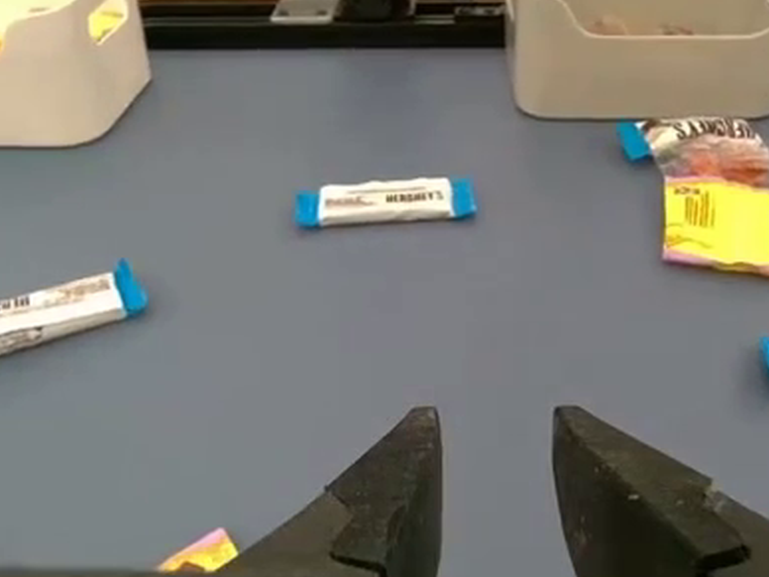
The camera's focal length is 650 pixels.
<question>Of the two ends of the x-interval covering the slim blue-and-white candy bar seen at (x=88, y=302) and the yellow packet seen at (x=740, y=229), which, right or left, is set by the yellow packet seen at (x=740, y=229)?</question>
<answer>right</answer>
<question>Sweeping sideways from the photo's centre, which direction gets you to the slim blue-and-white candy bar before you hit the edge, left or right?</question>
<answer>left</answer>
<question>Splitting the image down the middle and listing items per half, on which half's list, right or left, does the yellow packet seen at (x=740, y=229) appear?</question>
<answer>right</answer>
